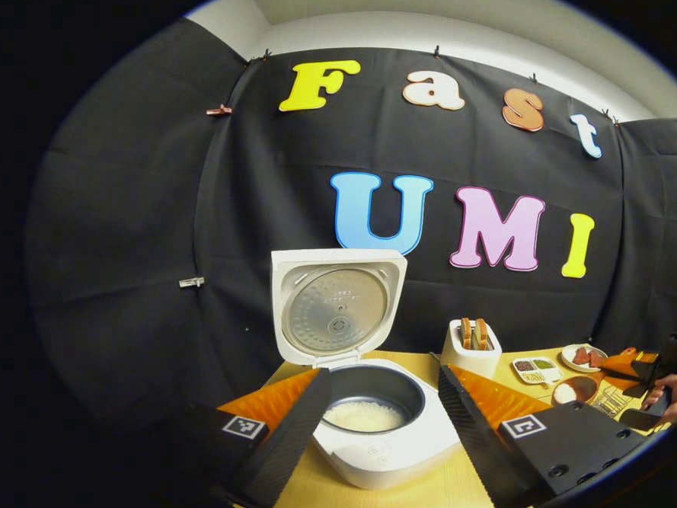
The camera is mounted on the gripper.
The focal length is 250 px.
What distance is the point at <183, 238> from the camera at? (Unit: cm) Tell me briefly. Answer: Its depth is about 74.9cm.
the depth at the point at <301, 111>? (Unit: cm) Tell me briefly. Answer: About 75.3cm from the camera.
Estimate the real-world distance between the point at <183, 238> and the point at <336, 429>. (Unit: cm) Tell me briefly. Answer: Best guess: 80.6cm.
Let me check the distance from the point at <301, 111> to the point at <571, 363>. (Unit: cm) Tell me briefly. Answer: I'd say 136.6cm.
At what distance from the camera does the point at <282, 190> appear? (Unit: cm) Tell me briefly. Answer: Its depth is about 79.6cm.
